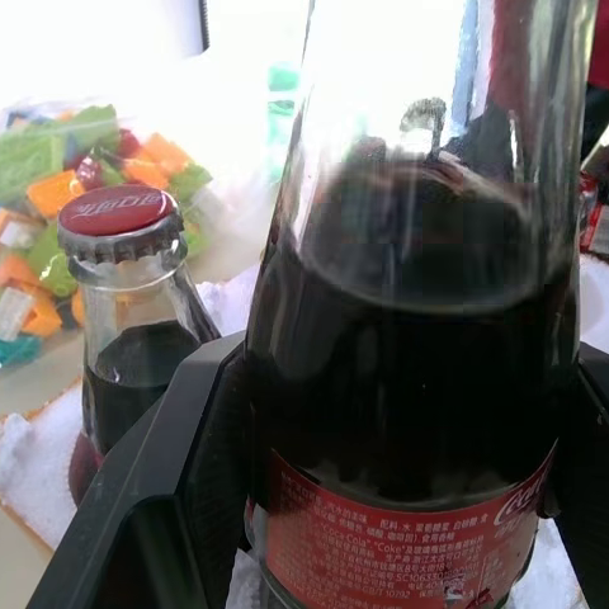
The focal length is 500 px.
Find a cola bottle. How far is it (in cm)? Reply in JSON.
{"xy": [412, 335], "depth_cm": 6.2}
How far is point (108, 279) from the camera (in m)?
0.132
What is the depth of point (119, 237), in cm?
12.6
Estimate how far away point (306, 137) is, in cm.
6.9
